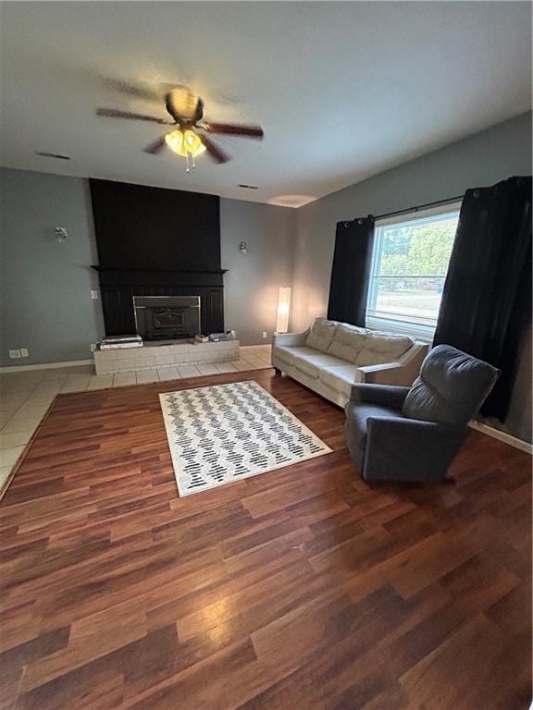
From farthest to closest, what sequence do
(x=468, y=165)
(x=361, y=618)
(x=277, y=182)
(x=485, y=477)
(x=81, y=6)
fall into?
(x=277, y=182) > (x=468, y=165) > (x=485, y=477) > (x=81, y=6) > (x=361, y=618)

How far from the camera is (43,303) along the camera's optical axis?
3980 mm

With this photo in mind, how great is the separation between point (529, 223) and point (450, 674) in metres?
2.92

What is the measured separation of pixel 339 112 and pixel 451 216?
158 centimetres

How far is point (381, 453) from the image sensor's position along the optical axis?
6.02 ft

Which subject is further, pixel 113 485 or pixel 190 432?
pixel 190 432

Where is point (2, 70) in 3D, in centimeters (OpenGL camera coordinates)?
(-177, 190, -184)

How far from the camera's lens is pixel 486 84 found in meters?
1.90

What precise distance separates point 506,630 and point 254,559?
1115mm

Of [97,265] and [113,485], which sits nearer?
[113,485]

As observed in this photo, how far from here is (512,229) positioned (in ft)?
7.54

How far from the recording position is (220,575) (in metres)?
1.35

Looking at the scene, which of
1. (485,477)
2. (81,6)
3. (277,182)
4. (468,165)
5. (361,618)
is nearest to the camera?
(361,618)

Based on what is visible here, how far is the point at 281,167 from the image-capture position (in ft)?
11.1

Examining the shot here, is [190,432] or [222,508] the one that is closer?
[222,508]

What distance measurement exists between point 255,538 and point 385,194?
3.94 metres

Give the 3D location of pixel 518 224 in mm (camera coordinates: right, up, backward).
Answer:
(2066, 1073, -2256)

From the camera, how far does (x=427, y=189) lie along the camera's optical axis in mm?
2984

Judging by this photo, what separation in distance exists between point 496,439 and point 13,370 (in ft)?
19.5

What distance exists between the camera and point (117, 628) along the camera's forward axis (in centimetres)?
113

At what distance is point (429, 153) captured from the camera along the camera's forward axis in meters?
2.91

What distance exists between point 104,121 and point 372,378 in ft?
10.9

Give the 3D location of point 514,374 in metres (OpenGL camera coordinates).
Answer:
(2.21, -0.18, -2.46)
